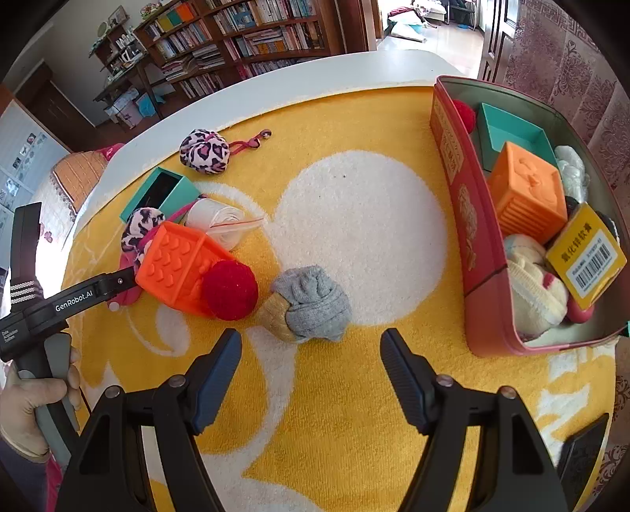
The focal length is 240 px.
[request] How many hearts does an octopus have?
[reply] An octopus has three hearts.
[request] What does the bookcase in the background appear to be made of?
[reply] The bookcase appears to be made of wood.
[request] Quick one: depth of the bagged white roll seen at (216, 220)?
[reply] Close to 16.7cm.
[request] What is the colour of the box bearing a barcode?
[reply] The box bearing a barcode is yellow.
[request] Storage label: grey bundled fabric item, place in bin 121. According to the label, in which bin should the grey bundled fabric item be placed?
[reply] Bin 121.
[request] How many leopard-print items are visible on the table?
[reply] Two items.
